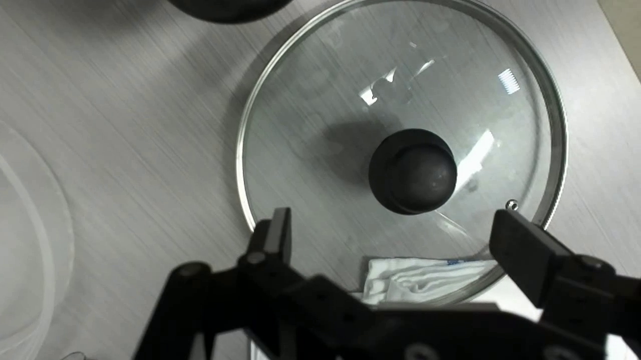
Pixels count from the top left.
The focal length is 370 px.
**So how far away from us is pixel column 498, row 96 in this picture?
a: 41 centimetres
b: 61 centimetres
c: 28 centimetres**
c

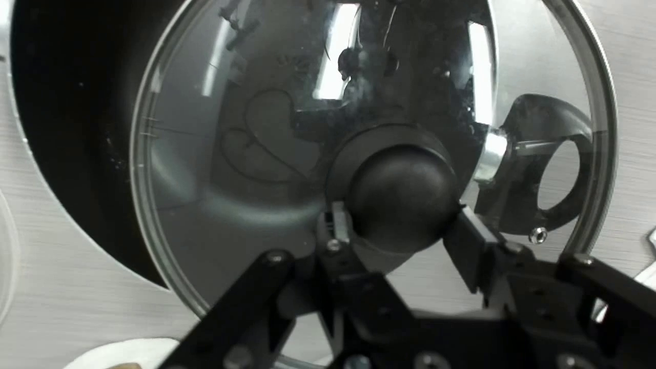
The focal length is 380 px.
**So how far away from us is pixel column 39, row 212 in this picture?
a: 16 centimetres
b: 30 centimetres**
b

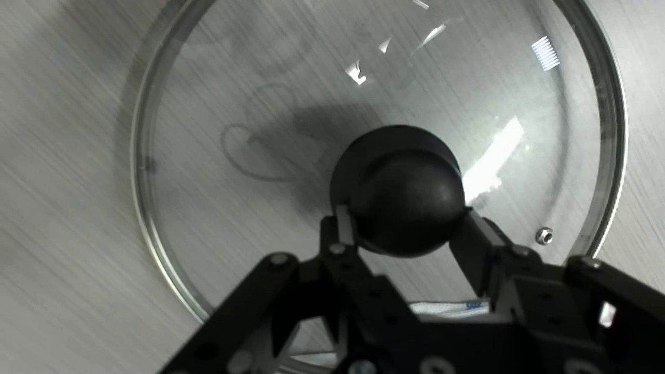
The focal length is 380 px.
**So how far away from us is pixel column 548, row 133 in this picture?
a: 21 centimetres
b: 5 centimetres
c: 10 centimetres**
a

